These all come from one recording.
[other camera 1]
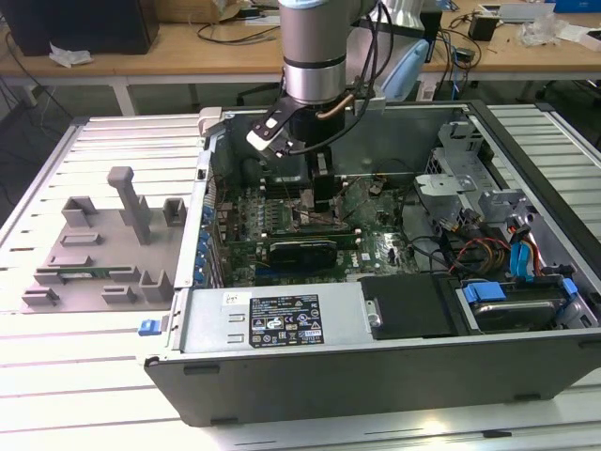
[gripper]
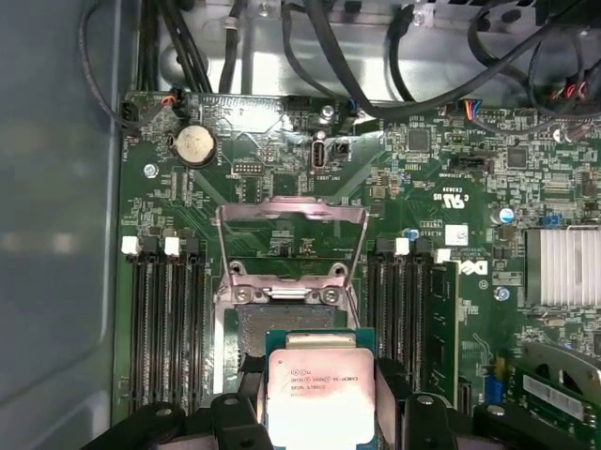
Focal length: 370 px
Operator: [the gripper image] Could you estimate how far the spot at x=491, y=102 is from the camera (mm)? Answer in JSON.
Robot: {"estimate_mm": 224}
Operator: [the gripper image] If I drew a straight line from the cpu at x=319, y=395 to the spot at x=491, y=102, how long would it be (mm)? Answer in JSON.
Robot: {"estimate_mm": 196}
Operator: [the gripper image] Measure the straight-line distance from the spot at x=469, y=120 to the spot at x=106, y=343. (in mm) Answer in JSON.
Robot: {"estimate_mm": 232}
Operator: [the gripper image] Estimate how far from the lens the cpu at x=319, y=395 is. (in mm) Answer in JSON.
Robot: {"estimate_mm": 149}
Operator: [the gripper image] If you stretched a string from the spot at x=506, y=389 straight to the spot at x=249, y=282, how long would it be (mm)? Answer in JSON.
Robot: {"estimate_mm": 145}
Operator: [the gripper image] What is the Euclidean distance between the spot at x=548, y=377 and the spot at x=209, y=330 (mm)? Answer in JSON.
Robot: {"estimate_mm": 164}
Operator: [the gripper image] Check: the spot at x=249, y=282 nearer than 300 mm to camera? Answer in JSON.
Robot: {"estimate": true}
